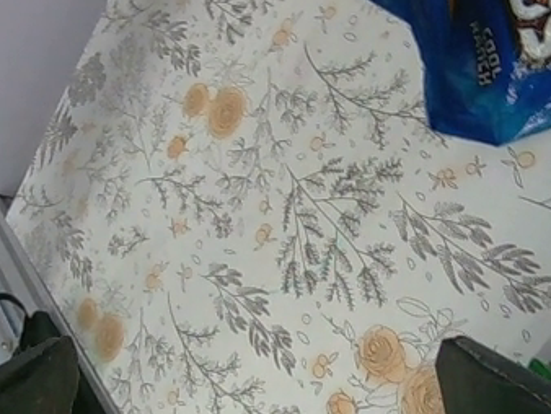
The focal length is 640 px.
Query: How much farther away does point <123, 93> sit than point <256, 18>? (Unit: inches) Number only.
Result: 3.9
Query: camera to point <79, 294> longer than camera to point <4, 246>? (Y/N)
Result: N
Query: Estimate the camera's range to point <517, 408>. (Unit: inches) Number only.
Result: 4.0
